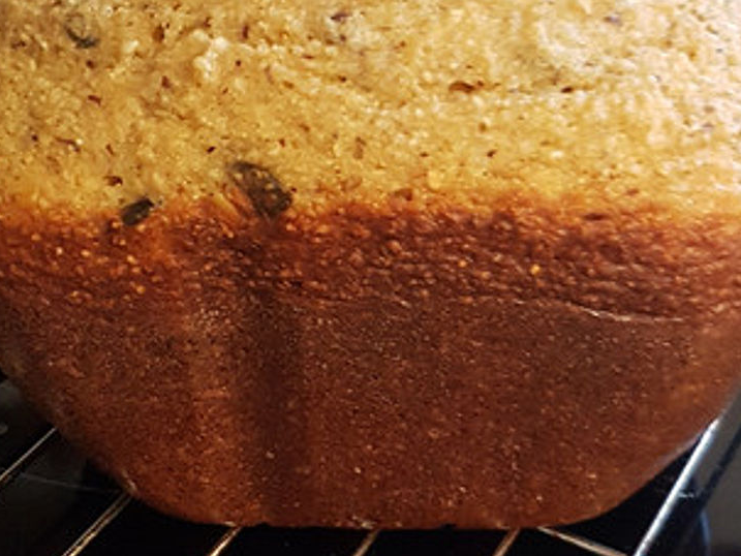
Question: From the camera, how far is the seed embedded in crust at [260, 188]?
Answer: 308 millimeters

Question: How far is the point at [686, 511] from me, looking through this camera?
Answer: 373 millimeters

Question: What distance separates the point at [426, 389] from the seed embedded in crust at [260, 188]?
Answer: 51 millimeters

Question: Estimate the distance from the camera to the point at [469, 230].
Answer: 309 millimeters

